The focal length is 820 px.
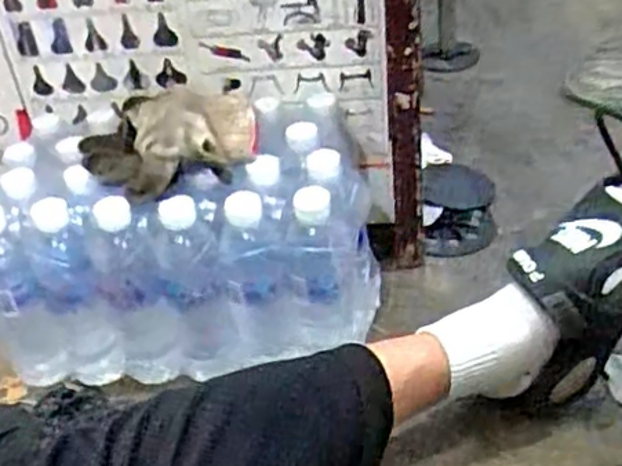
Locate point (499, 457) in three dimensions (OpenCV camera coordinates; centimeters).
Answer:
(17.2, 20.5, 75.9)

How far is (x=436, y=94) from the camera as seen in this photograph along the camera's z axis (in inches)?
55.59

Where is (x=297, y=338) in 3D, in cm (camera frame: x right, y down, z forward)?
(-1.4, 10.7, 83.2)

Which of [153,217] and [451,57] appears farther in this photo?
[451,57]

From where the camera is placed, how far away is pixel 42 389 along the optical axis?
2.836 feet

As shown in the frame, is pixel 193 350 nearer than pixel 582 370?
No

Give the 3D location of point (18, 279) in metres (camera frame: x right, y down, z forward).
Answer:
(-0.288, 0.045, 0.801)

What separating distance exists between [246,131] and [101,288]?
0.682 ft

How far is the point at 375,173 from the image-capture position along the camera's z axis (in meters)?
0.967

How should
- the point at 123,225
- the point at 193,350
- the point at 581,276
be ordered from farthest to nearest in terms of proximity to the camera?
1. the point at 193,350
2. the point at 123,225
3. the point at 581,276

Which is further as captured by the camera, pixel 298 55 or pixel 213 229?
pixel 298 55

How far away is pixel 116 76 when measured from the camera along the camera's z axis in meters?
0.914

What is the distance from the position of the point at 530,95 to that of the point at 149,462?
961 mm

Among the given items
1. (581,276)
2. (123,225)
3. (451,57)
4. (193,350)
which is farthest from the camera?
(451,57)

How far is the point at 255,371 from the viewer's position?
2.081 feet

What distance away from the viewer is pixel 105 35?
88.3 cm

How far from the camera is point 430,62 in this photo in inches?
56.08

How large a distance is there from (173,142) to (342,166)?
0.163 meters

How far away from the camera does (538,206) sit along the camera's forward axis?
1.039m

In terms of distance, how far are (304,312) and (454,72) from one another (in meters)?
0.787

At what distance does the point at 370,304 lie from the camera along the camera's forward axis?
2.901 feet

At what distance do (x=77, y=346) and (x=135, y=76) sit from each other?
11.99 inches

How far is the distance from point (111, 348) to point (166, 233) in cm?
15.6
